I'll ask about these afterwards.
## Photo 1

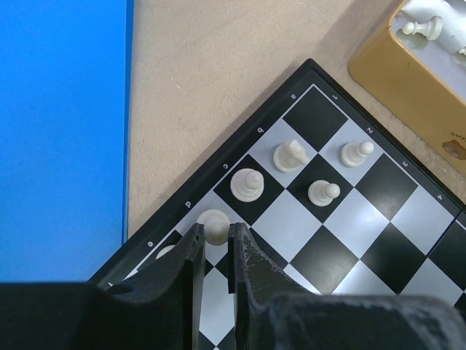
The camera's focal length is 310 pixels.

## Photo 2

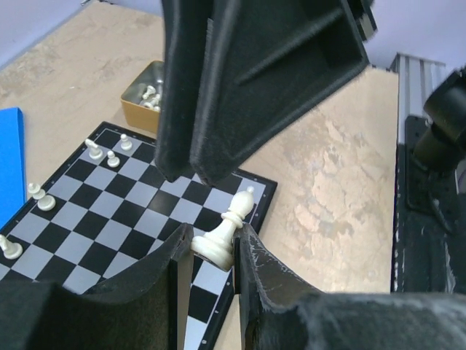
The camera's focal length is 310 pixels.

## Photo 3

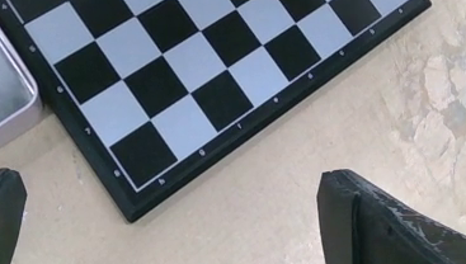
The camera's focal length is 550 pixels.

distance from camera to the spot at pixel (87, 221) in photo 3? about 34.1 cm
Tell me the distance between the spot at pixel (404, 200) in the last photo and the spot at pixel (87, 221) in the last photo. about 22.2 cm
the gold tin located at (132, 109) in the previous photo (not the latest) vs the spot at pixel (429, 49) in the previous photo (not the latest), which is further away the spot at pixel (429, 49) in the previous photo (not the latest)
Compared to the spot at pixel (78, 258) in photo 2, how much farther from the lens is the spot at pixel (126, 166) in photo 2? about 8.1 cm
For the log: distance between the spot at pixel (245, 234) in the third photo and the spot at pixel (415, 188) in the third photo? about 13.3 cm
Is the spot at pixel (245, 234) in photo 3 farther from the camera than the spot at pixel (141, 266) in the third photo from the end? yes
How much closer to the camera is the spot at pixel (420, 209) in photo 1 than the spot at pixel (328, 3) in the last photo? 19.9 cm
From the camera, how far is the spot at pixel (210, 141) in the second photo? about 10.3 cm
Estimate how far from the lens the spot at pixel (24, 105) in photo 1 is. about 19.3 cm
